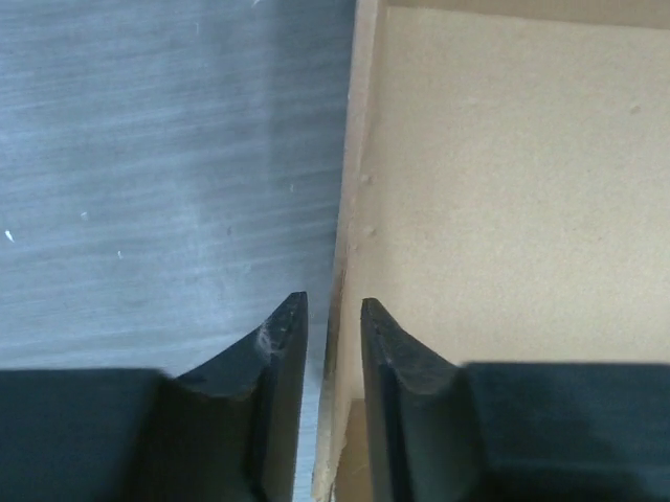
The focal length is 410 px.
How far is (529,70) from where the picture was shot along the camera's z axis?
0.523 ft

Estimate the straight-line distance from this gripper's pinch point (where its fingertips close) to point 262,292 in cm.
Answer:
5.2

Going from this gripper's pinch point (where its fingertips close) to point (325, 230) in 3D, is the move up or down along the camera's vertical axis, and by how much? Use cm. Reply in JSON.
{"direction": "up", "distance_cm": 2.7}

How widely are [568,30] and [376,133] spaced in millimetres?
82

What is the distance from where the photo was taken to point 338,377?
20.0cm

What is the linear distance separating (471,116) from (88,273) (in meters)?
0.182

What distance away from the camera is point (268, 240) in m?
0.183

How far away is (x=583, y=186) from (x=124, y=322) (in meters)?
0.217

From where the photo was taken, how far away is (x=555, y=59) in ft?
0.516

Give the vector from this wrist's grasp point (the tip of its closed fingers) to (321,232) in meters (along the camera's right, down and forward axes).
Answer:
(-0.004, -0.026, 0.032)

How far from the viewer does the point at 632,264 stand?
0.185 meters

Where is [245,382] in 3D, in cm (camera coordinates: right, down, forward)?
(-1.6, 2.2, 7.1)

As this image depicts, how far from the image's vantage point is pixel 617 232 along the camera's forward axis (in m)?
0.180

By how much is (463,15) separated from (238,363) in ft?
0.496

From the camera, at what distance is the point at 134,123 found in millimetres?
168

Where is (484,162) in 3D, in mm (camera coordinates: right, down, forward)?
(62, -38, 170)

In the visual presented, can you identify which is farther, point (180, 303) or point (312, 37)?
point (180, 303)

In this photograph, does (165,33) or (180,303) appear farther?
(180,303)

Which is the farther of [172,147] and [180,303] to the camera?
[180,303]

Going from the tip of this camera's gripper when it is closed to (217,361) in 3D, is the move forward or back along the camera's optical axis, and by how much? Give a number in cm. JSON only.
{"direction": "back", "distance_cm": 6.3}

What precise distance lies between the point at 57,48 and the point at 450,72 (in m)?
0.155

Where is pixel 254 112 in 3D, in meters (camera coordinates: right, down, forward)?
(-0.033, -0.057, 0.166)

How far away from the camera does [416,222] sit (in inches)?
7.01

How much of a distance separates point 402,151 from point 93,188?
0.436ft

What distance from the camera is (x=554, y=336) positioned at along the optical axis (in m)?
0.197
